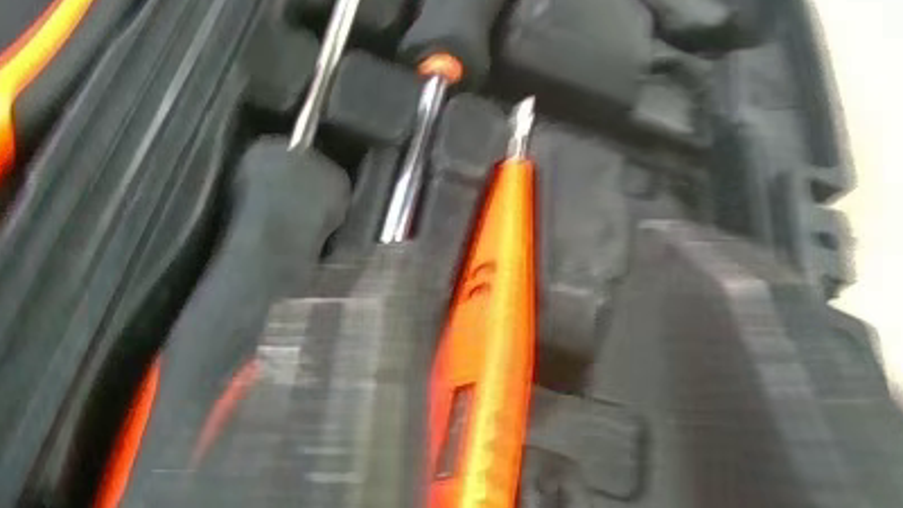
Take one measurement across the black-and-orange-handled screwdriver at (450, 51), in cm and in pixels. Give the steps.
Real span ≈ 2.0 cm
Opposite edges: (404, 36), (488, 63)
Apparent span = √((488 - 404)² + (63 - 36)²) = 88 px
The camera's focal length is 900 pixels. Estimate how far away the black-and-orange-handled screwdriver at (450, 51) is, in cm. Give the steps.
Distance = focal length × real span / apparent span = 900 × 2.0 / 88 = 20.5 cm
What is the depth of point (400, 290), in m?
0.078
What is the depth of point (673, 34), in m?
0.237
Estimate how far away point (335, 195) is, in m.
0.163
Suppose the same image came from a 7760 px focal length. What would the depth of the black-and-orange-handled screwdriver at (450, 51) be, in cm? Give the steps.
Distance = focal length × real span / apparent span = 7760 × 2.0 / 88 = 176.4 cm
